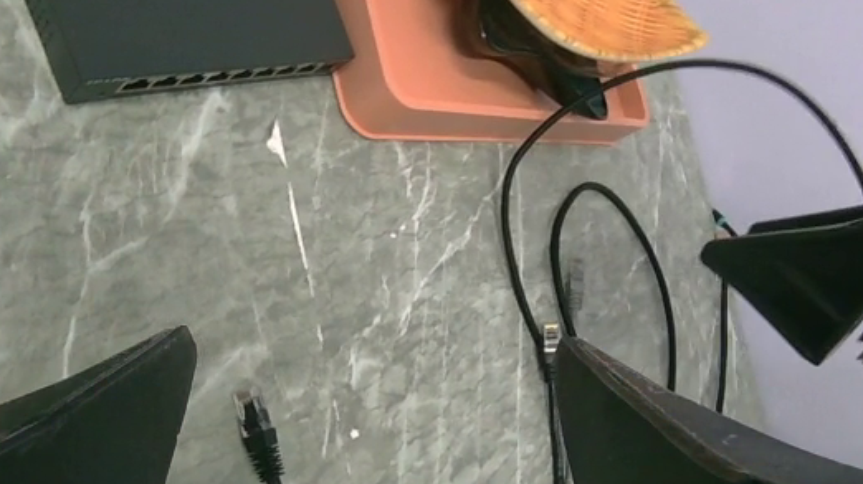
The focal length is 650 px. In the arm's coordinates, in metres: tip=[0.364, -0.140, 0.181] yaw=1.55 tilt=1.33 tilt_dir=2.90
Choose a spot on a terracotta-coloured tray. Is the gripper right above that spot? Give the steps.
Terracotta-coloured tray: pixel (404, 12)
Where the gripper would land: (116, 418)
Error right in the picture ≈ 0.129 m
Error up in the picture ≈ 0.275 m
Picture right, in the arm's axes = (cos(yaw), sin(yaw)) = (cos(1.55), sin(1.55)) = (0.021, 1.000)
Picture up, in the arm's axes = (-sin(yaw), cos(yaw)) = (-1.000, 0.021)
Move = error right × picture right + error up × picture up = 0.129 × (0.021, 1.000) + 0.275 × (-1.000, 0.021) = (-0.272, 0.135) m
New position = tip + move = (0.364, -0.140) + (-0.272, 0.135) = (0.092, -0.005) m
Length of the move = √((-0.272)² + 0.135²) = 0.304 m
Lined up (within 0.02 m)? 0.304 ≥ 0.02, so no
